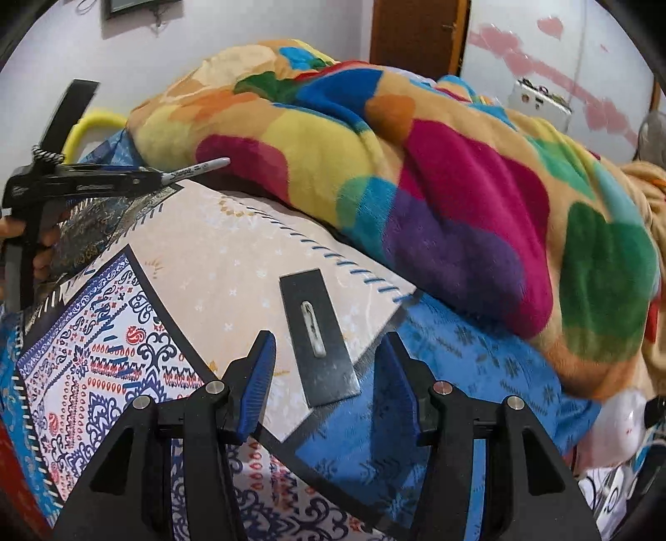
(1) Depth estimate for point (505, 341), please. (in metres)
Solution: ~0.142m
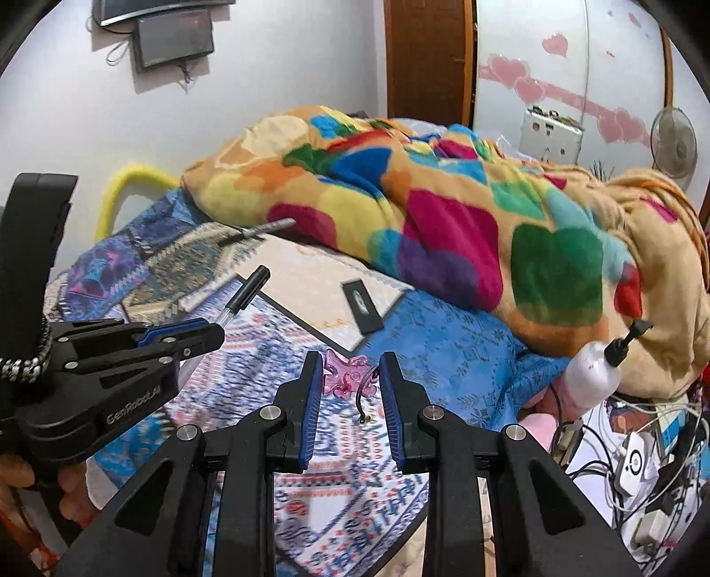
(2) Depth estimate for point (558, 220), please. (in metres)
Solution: ~0.275m
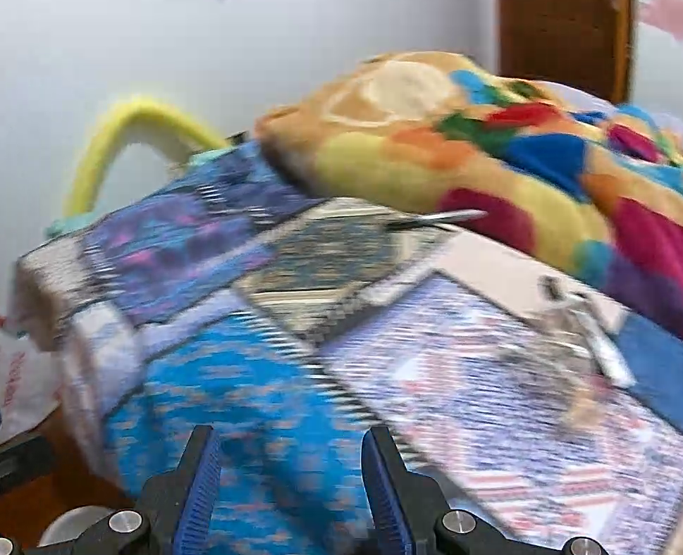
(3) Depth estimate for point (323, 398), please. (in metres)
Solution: ~0.331m
